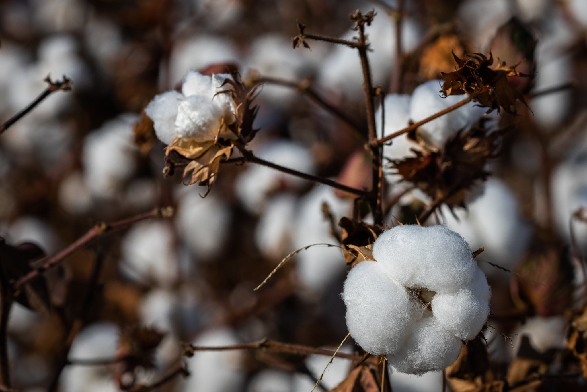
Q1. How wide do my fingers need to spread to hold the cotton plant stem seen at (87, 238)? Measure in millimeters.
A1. 5 millimeters

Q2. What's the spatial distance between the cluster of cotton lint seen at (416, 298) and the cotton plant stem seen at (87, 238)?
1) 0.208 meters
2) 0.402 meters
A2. 1)

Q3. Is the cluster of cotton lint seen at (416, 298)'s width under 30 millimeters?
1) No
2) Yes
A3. 1)

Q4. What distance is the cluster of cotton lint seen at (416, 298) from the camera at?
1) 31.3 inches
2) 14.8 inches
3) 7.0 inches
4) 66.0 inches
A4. 2)

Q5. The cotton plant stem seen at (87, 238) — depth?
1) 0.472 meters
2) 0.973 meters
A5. 1)

